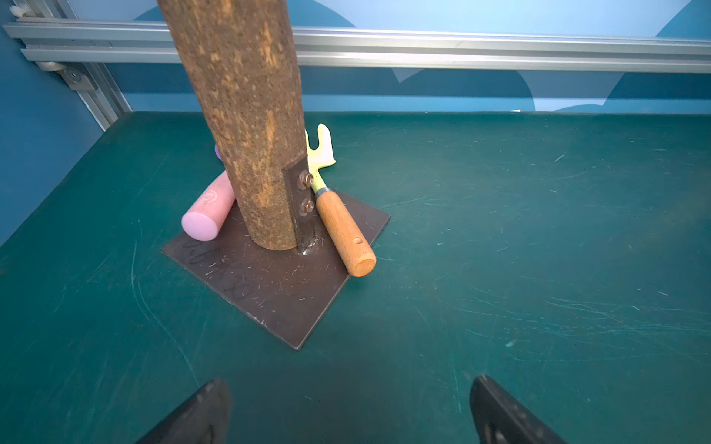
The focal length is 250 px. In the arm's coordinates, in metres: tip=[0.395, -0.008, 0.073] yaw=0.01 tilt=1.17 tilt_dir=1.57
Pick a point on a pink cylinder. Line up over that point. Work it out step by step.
Pink cylinder: pixel (203, 219)
Spot straight below the gripper: (348, 400)
Gap right in the image ~ -0.108 m
Gap up in the image ~ 0.101 m
Image right, in the arm's axes = (cos(yaw), sin(yaw)) = (cos(0.01), sin(0.01)) = (1.000, 0.010)
Image up, in the arm's axes = (-sin(yaw), cos(yaw)) = (-0.010, 1.000)
Move = gap right * image right + gap up * image up = -0.108 * (1.000, 0.010) + 0.101 * (-0.010, 1.000) = (-0.109, 0.100) m
Goal = tip + move = (0.395, -0.008) + (-0.109, 0.100) = (0.286, 0.092) m
Length of the move = sqrt((-0.109)**2 + 0.100**2) = 0.148 m
Lined up before moving (within 0.02 m)? 0.148 >= 0.02, so no
